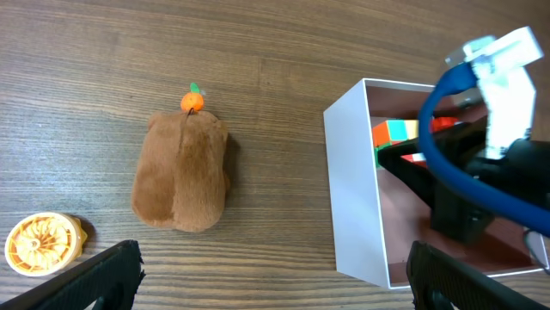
What's the distance from my viewpoint to the brown plush at pixel [180, 182]? Reply in plain English.
The camera is 0.207 m from the brown plush at pixel [180, 182].
Would the brown plush at pixel [180, 182] make it through a 0.03 m-wide passage? Yes or no?
no
